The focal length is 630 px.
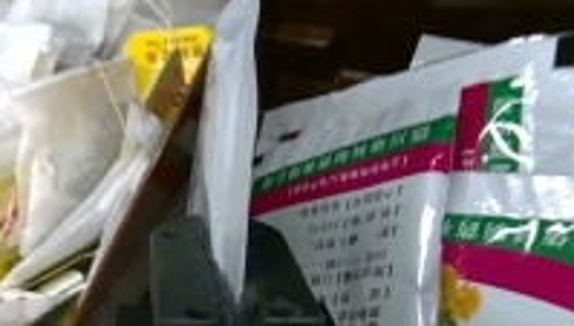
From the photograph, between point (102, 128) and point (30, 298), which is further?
point (102, 128)

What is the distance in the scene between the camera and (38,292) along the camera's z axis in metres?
0.134

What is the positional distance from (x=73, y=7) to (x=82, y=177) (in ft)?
0.174

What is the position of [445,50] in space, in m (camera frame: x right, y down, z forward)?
(0.037, -0.027, 0.165)

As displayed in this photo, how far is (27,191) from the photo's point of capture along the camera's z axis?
0.471 ft

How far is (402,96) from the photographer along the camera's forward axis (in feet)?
0.517

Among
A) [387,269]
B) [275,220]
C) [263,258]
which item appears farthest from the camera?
[275,220]

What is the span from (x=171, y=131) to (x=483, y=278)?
70mm

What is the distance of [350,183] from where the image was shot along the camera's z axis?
14.7 centimetres

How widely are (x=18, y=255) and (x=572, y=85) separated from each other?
0.414ft

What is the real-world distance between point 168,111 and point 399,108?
0.178 ft

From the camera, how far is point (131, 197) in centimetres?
13.7

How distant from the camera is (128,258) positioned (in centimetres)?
13.7

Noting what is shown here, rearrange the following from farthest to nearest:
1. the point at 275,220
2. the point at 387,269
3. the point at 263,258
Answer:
the point at 275,220
the point at 387,269
the point at 263,258

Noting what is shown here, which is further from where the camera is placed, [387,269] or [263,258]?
[387,269]

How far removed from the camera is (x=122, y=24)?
173 millimetres

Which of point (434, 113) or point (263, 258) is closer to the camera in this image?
point (263, 258)

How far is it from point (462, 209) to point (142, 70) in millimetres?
88

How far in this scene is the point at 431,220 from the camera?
132 mm

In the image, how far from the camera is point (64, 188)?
146 mm

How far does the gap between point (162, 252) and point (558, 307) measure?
7.1cm

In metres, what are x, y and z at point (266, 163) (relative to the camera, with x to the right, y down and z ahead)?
(-0.006, 0.000, 0.172)

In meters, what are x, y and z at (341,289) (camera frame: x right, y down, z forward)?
(0.011, 0.026, 0.133)
